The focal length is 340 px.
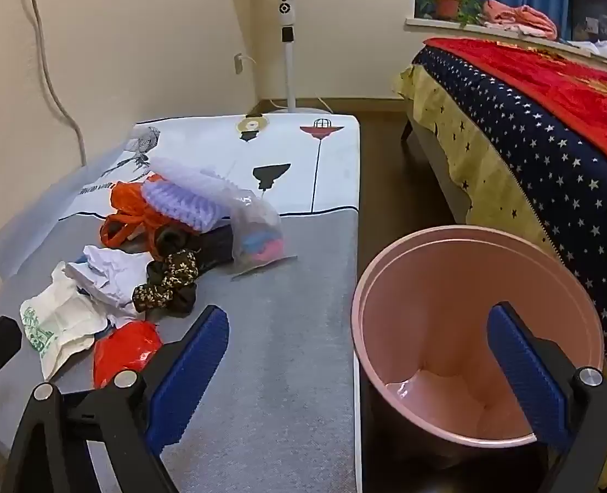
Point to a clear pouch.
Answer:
(256,236)

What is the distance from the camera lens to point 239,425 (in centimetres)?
20.9

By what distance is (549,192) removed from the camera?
0.311 meters

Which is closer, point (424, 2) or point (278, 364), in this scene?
point (278, 364)

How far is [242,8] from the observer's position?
1.205 m

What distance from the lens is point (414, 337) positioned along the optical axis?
44.4 centimetres

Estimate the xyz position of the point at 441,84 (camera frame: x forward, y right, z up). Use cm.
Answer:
(71.7, 33.5, 40.2)

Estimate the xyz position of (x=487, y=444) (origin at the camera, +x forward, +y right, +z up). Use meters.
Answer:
(0.177, 0.118, -0.141)

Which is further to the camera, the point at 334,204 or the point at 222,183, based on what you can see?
the point at 334,204

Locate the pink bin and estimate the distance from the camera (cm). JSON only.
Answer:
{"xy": [472, 336], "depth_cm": 41.2}

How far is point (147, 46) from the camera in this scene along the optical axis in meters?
0.635

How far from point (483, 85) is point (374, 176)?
669mm

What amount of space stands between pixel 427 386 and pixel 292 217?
343 mm

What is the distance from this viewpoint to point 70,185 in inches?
18.56

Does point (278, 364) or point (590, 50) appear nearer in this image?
point (278, 364)

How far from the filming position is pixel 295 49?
1.413 metres

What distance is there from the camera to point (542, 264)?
12.06 inches

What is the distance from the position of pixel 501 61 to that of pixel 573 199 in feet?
1.562
